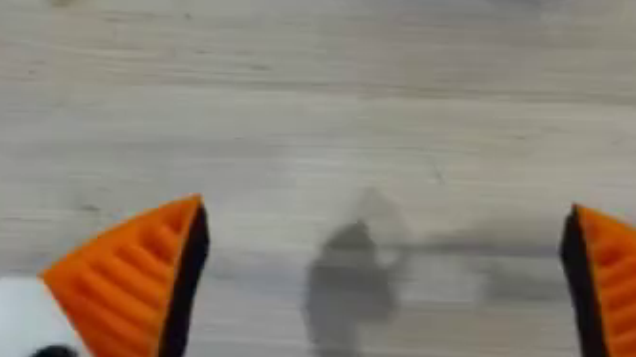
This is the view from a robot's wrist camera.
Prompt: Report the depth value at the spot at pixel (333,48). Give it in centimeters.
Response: roughly 41.0 centimeters

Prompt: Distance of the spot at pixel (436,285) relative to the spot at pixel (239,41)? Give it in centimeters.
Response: roughly 18.4 centimeters

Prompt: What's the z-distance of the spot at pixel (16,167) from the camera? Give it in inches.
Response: roughly 16.9 inches

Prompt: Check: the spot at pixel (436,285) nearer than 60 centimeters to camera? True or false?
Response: true

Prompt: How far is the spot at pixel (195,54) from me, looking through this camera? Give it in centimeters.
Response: roughly 42.1 centimeters

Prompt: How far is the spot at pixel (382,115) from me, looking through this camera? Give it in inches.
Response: roughly 15.8 inches

